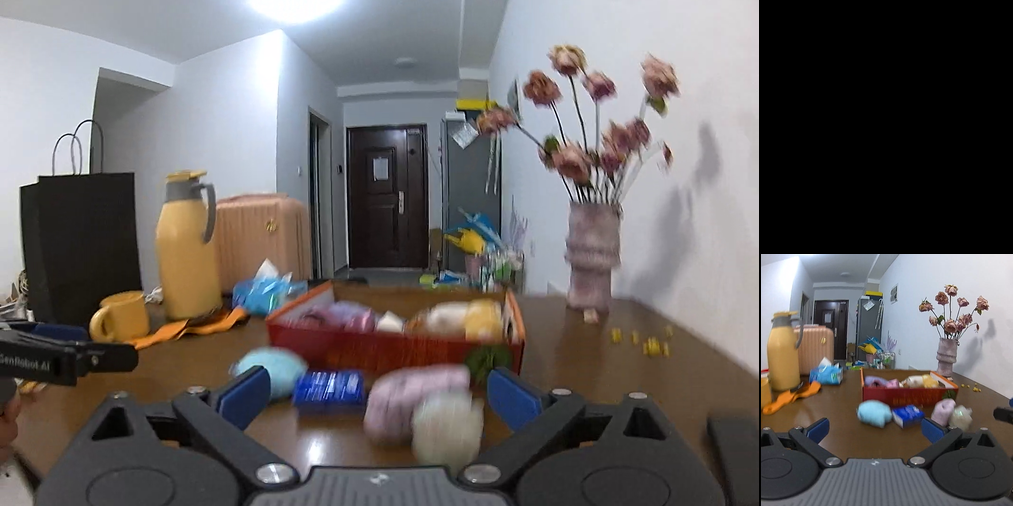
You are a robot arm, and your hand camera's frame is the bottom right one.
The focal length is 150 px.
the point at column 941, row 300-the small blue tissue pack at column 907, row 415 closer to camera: the small blue tissue pack at column 907, row 415
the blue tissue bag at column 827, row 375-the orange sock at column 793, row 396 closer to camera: the orange sock
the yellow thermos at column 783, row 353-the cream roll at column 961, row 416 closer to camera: the cream roll
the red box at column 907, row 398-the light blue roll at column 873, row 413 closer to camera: the light blue roll
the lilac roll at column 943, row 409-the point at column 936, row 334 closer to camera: the lilac roll at column 943, row 409
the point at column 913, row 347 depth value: 175 cm
